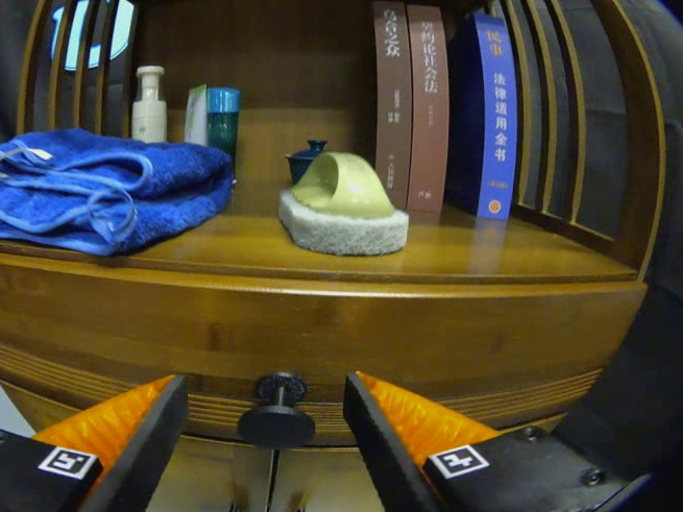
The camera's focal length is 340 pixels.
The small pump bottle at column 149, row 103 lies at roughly 32 cm from the camera.
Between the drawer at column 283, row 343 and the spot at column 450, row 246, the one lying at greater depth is the spot at column 450, row 246.
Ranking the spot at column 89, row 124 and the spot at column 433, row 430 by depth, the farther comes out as the spot at column 89, row 124.
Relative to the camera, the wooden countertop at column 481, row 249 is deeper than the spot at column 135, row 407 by 13 cm.
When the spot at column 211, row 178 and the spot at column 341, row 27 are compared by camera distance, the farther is the spot at column 341, row 27.
